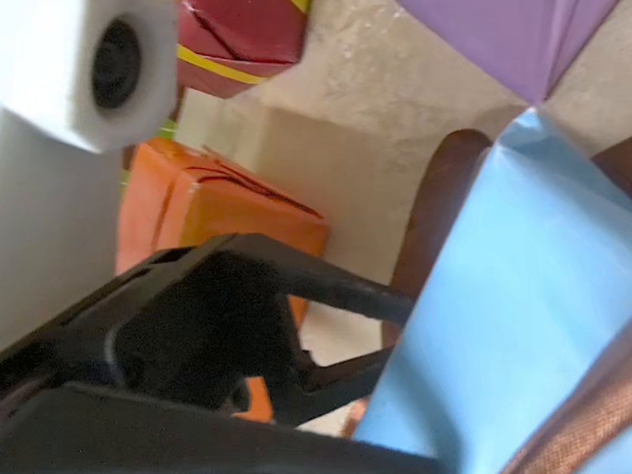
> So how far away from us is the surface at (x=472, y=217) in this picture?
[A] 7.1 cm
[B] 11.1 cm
B
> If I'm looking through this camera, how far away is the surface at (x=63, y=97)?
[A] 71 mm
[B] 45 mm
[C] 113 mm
C
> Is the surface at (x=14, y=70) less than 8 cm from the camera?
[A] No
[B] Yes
A
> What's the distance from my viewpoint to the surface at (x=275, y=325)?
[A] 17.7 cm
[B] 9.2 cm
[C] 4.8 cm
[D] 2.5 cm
A
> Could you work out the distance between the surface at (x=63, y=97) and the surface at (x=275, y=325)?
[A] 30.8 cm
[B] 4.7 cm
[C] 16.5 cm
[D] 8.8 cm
D
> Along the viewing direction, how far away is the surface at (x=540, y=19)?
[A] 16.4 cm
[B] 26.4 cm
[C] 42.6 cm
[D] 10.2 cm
A
